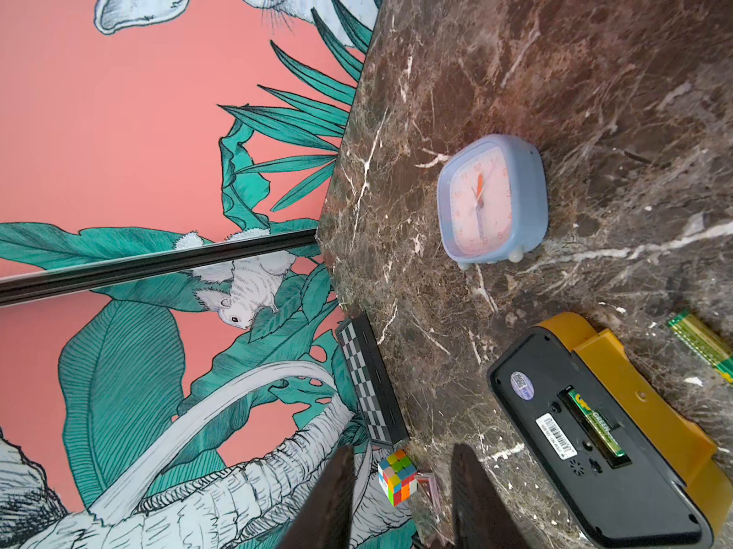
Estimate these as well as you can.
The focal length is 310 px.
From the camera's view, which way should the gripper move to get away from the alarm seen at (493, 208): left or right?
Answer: left
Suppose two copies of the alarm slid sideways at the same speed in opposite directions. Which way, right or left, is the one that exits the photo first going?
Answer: right
